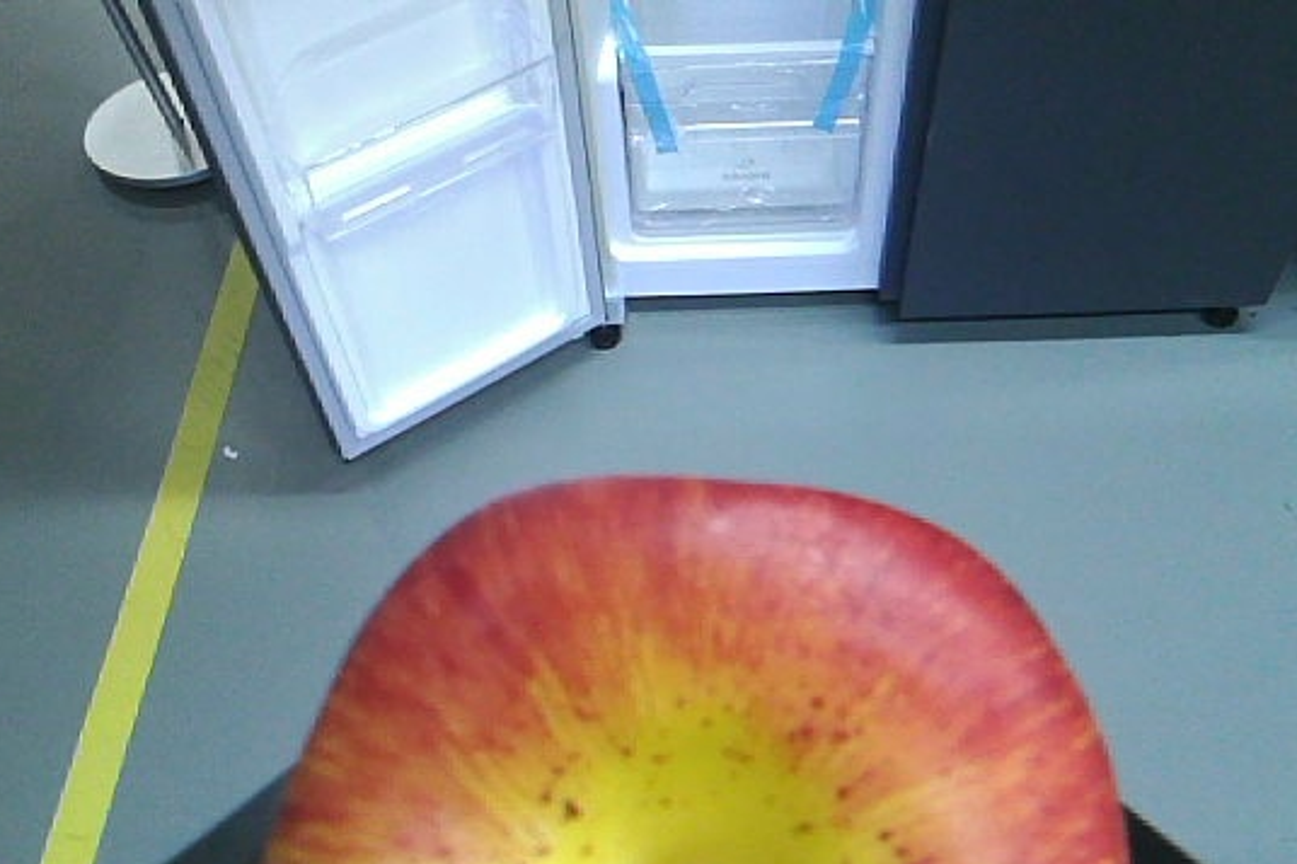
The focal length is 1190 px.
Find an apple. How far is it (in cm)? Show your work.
Pixel: (700, 836)
Endpoints: (279, 819), (1121, 819)
Size in pixels = 1121 − 279 = 842 px
Actual size ≈ 6.2 cm
Distance = focal length × actual size / size in pixels = 1190 × 6.2 / 842 = 8.8 cm
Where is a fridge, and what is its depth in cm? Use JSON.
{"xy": [458, 180], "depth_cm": 123.9}
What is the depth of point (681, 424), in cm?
151.1
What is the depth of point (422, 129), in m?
1.179
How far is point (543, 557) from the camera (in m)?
0.092
